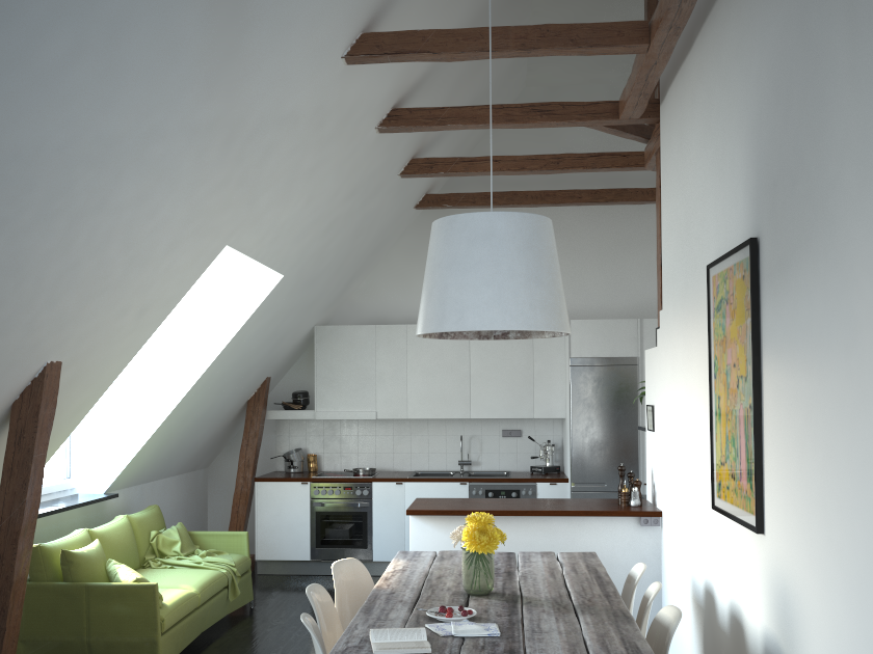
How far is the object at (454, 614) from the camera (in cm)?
372.1
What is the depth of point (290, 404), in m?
9.149
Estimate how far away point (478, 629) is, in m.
3.507
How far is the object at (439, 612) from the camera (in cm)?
372.0
